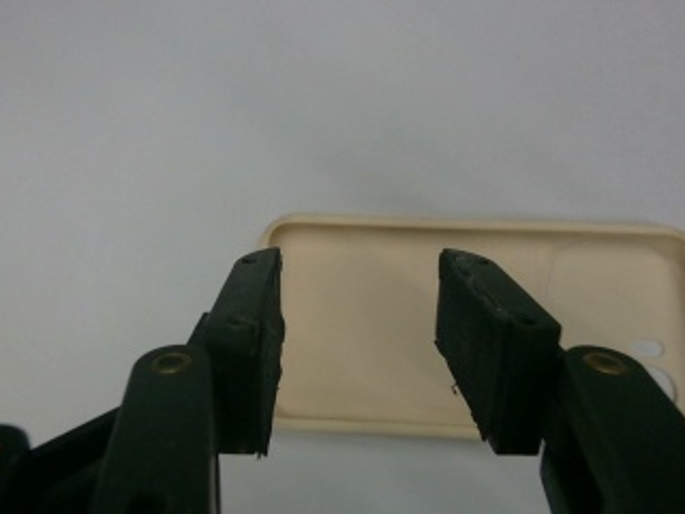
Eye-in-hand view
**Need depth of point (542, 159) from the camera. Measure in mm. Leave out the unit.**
201

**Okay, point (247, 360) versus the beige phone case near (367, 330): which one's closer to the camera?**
point (247, 360)

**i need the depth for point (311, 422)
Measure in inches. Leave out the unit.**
6.9

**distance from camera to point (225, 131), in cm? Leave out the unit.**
20.4

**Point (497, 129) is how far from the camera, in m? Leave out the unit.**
0.204

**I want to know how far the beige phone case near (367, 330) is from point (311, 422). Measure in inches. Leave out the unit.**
1.6

